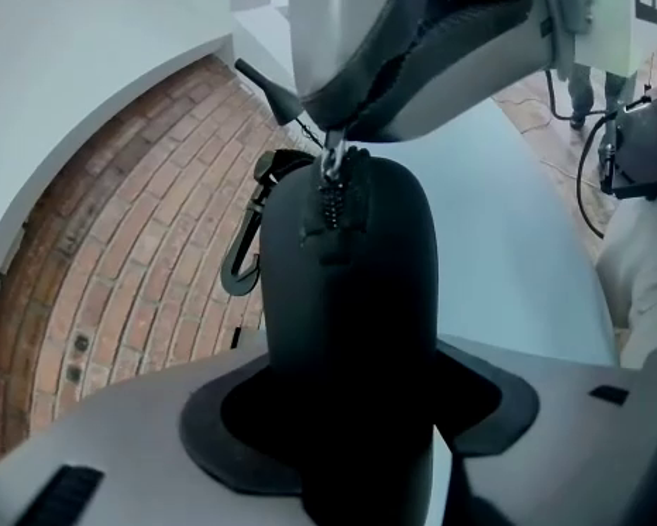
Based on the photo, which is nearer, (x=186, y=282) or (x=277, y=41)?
(x=186, y=282)

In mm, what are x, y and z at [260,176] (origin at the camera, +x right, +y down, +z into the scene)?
(-108, -129, 307)

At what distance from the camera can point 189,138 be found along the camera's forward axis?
57.8cm

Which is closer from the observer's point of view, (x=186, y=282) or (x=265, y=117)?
(x=186, y=282)

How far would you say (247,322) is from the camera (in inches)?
25.83

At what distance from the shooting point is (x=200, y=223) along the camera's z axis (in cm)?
59.4

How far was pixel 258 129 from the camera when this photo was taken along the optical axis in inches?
31.59

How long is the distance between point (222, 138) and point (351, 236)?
84.5 centimetres

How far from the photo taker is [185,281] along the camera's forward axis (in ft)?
1.78

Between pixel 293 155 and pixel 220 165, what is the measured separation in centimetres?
52.4

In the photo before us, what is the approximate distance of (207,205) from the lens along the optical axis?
24.22 inches

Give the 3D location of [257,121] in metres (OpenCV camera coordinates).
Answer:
(-0.331, -0.599, 0.797)

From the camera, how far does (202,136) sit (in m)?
0.61

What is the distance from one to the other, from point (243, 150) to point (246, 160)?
0.04 meters

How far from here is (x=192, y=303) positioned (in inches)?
21.51

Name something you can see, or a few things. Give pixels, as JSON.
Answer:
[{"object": "glasses case", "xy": [346, 294]}]

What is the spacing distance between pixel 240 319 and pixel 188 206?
1.200ft
